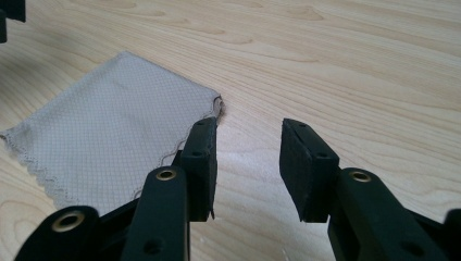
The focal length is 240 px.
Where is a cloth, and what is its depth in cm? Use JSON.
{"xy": [109, 141], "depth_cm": 17.7}
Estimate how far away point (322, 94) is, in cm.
18.2
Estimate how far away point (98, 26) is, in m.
0.274
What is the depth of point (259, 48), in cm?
22.0
